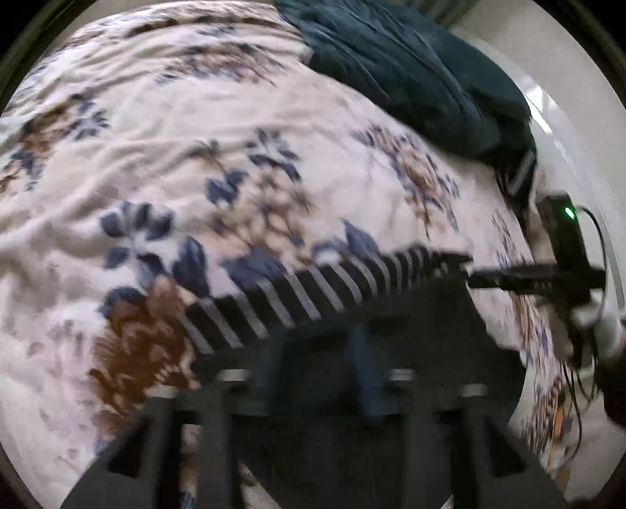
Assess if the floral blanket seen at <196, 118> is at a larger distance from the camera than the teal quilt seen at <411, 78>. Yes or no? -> no
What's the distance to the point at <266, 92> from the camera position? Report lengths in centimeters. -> 27.7 centimeters
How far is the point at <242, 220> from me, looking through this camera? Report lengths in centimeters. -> 18.8 centimeters
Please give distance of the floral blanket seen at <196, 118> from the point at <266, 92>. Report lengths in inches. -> 4.9 inches
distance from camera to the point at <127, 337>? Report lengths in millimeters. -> 119 millimeters
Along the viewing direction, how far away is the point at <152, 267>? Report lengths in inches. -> 5.7 inches
